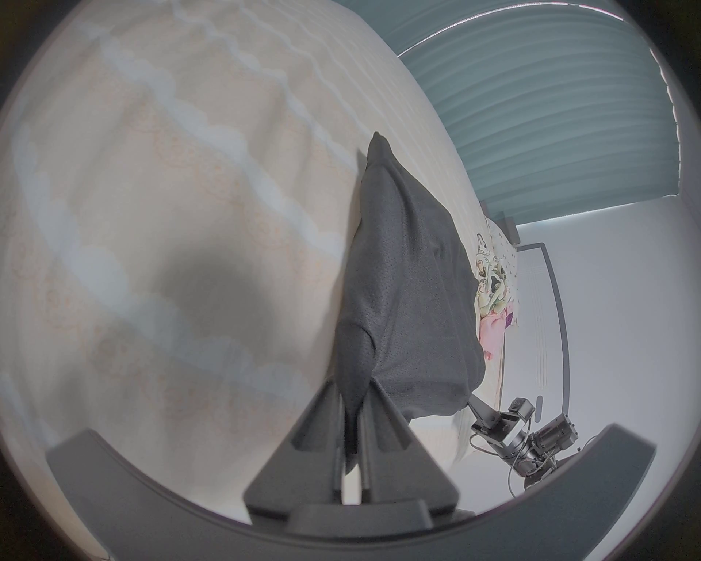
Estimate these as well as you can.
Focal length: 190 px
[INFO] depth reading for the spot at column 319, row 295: 4.0 inches
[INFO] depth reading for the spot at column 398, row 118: 9.9 inches
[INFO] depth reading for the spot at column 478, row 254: 20.7 inches
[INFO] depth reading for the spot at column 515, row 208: 52.4 inches
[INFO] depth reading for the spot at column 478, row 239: 25.1 inches
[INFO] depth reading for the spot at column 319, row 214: 4.3 inches
